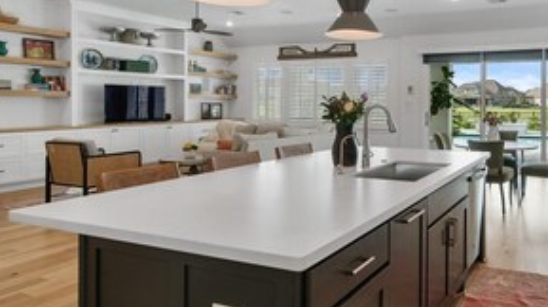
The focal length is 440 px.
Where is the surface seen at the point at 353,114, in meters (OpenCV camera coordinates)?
(0.49, -0.23, 2.59)

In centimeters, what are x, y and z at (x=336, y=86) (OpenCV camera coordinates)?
(138, -144, 925)

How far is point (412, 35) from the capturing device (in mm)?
7750

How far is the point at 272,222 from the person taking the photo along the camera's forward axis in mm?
1557

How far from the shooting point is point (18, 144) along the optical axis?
718 centimetres

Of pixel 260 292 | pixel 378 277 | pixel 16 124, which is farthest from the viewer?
pixel 16 124

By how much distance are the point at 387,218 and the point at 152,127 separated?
24.8 feet

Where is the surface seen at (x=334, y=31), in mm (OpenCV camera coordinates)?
(461, -905, 3185)

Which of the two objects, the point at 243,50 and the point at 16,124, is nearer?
the point at 16,124

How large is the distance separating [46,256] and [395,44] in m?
6.20

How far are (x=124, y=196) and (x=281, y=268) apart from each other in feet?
3.50

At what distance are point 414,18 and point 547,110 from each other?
9.31 ft

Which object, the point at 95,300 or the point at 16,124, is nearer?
the point at 95,300

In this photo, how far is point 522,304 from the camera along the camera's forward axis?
2537mm

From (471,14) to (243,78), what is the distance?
18.6ft

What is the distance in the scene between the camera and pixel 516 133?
627 centimetres

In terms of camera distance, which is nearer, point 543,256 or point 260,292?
point 260,292

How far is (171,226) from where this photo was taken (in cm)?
158

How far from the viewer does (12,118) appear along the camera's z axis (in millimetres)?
7825

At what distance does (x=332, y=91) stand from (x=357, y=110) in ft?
22.5

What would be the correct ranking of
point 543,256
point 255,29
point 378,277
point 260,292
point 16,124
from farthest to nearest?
1. point 255,29
2. point 16,124
3. point 543,256
4. point 378,277
5. point 260,292

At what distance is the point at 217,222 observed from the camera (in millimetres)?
1599

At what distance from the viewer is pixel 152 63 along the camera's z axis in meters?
9.14
